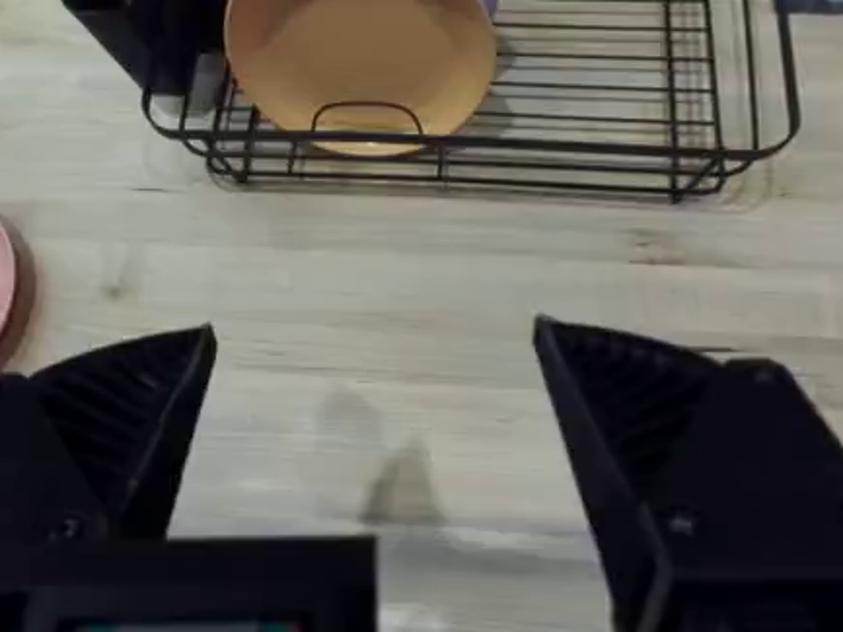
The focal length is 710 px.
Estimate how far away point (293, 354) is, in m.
0.493
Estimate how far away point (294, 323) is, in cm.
50.1
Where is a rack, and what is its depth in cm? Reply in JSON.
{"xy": [639, 105], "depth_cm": 53.2}
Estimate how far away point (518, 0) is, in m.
0.577
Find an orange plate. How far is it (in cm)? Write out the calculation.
Location: (359, 22)
Opposite edges: (226, 27), (492, 36)
Span in the image = sqrt((492 - 226)^2 + (36 - 27)^2) = 266 px
Real span ≈ 17.0 cm
Distance from the camera = focal length * real span / span in the image = 710 * 17.0 / 266 = 45.4 cm
